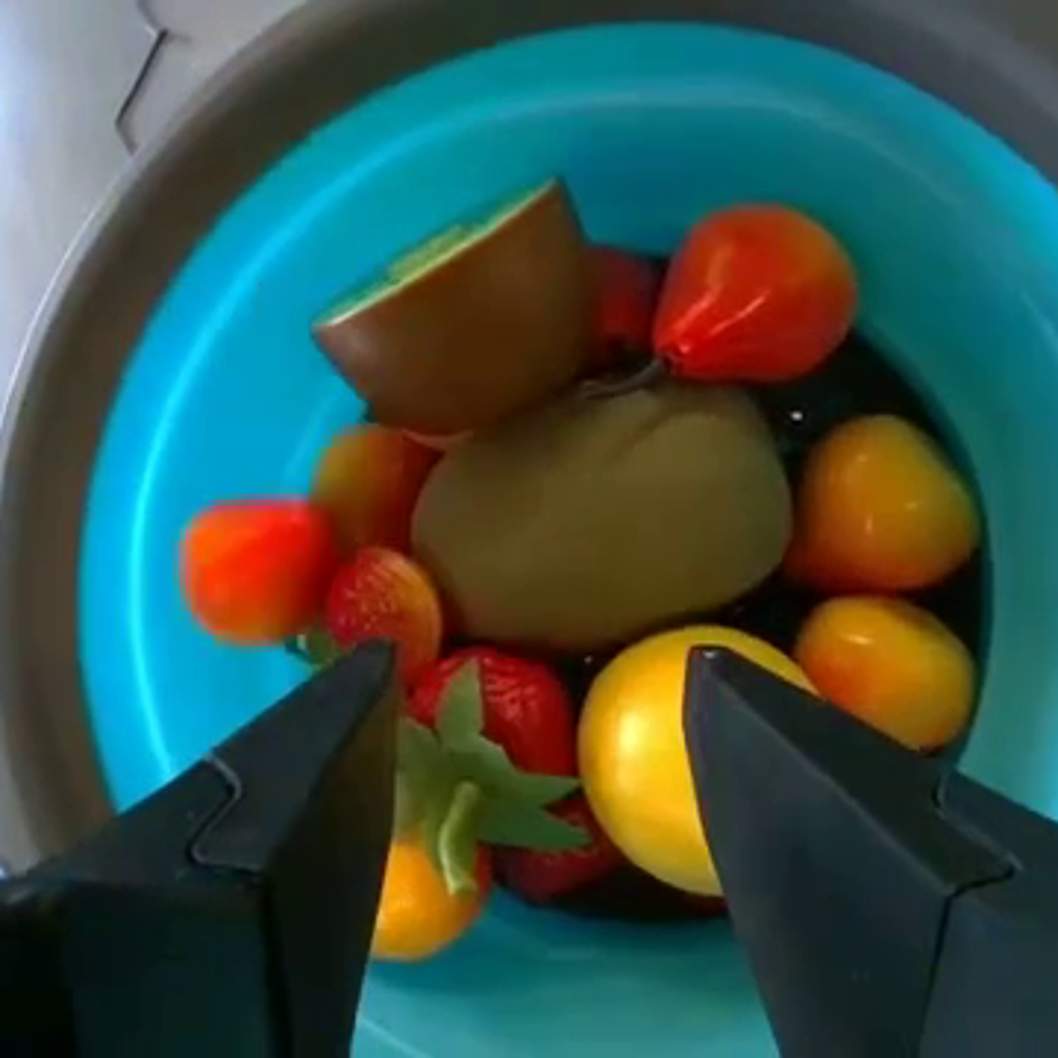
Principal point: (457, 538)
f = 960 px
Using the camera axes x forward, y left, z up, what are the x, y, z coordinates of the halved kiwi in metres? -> [0.147, 0.001, 0.037]
